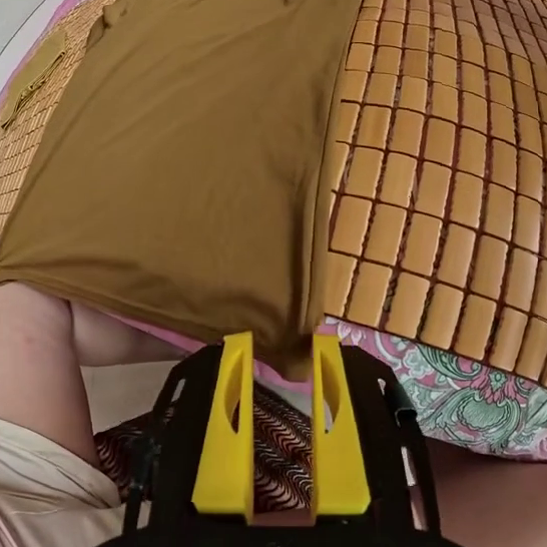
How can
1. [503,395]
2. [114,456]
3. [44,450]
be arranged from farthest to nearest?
1. [114,456]
2. [44,450]
3. [503,395]

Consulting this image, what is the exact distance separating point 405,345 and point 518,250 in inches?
3.67

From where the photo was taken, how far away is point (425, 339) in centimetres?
14.2

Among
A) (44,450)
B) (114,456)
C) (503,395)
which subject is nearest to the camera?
(503,395)

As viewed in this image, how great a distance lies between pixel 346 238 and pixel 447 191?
0.231 ft

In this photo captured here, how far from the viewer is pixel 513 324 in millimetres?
127

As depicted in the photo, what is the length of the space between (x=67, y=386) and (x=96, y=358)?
160 millimetres

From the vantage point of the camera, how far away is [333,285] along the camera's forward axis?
0.533ft

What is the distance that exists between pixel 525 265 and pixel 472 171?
66 millimetres

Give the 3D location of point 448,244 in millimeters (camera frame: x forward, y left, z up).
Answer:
(146, -100, 21)

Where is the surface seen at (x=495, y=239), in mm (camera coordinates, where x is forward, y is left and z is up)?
(138, -130, 27)

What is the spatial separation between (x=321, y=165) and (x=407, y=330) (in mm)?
112

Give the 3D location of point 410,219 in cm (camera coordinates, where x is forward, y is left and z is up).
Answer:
(15.6, -8.0, 3.4)

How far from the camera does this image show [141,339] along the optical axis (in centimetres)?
48.9

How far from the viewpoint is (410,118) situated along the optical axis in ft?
0.542

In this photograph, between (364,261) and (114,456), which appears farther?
(114,456)

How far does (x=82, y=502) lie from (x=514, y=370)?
0.356 metres

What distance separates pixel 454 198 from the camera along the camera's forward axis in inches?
5.88

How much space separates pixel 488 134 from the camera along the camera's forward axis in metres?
0.149

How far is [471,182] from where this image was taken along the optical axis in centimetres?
14.8

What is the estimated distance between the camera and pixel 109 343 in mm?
430

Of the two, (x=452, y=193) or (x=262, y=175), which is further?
(x=262, y=175)
